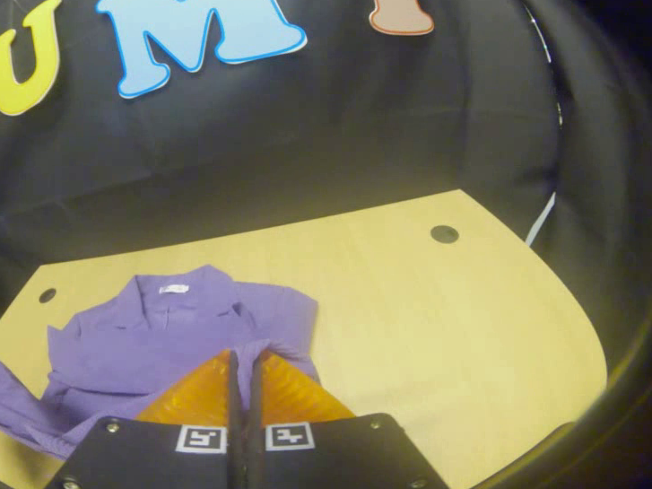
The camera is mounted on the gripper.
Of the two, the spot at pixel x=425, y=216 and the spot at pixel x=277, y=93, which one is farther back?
The spot at pixel x=425, y=216.
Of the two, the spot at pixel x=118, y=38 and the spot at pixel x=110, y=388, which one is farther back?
The spot at pixel x=118, y=38.
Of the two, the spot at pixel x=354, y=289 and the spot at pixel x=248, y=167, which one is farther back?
The spot at pixel x=248, y=167.
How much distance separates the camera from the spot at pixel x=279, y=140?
46.1cm.
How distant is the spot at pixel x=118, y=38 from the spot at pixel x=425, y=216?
70.2cm.
